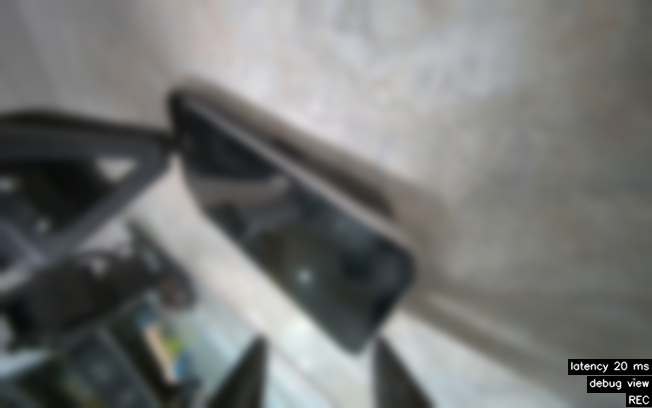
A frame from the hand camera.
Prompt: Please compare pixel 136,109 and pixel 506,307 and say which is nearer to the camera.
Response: Pixel 506,307

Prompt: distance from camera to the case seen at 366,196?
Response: 8.5 centimetres

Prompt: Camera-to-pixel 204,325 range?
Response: 32.0 centimetres

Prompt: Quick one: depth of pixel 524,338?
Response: 7.6 centimetres

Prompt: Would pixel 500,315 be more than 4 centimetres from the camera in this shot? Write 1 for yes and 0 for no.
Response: 1

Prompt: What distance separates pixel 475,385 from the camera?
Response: 9.5 centimetres

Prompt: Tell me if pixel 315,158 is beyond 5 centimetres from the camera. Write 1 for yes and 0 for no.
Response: 1

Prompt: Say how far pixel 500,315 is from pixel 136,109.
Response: 28.4 centimetres

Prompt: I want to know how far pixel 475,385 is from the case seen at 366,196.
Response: 8.7 centimetres

